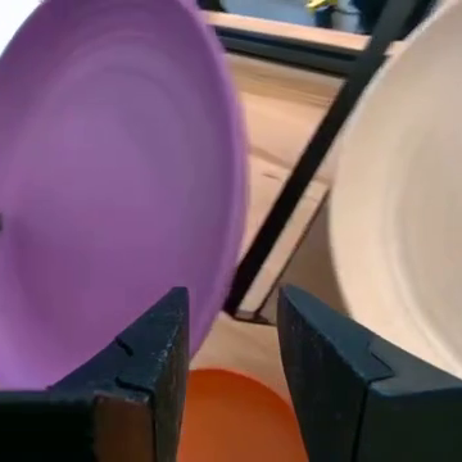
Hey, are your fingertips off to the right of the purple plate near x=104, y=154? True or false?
True
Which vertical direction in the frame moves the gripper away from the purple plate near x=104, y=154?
down
